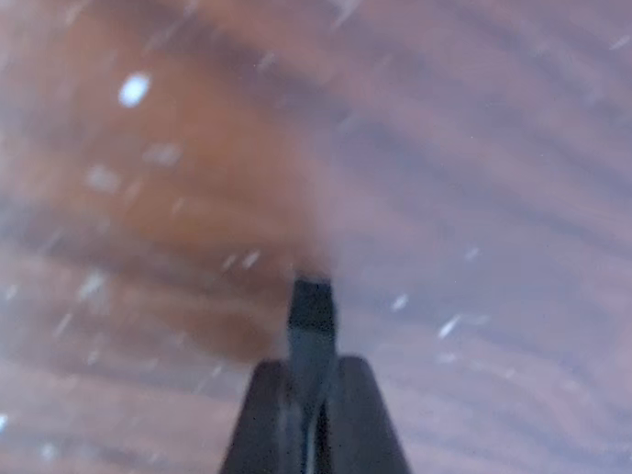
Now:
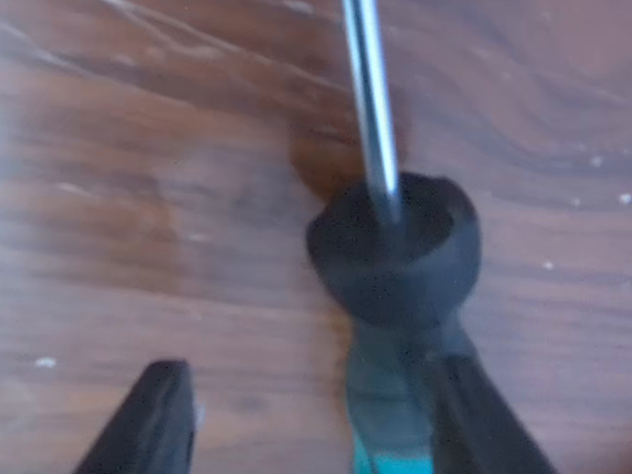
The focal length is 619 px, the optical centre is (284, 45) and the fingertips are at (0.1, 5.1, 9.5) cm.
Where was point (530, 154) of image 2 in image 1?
[587, 452]
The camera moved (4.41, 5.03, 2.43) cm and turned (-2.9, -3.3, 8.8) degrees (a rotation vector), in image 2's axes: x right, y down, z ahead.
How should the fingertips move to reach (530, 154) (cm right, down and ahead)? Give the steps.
Same point in image 1: (587, 452)
Lens distortion: small, but non-square pixels can throw off triangulation
Depth ~ 12.2 cm
Right of the camera ~ 4.8 cm
Down from the camera ~ 2.0 cm
Offset = (right, down, depth) - fingertips = (4.8, 2.0, 12.2) - (0.1, 5.1, 9.5) = (4.7, -3.1, 2.7) cm
Between the fingers? no
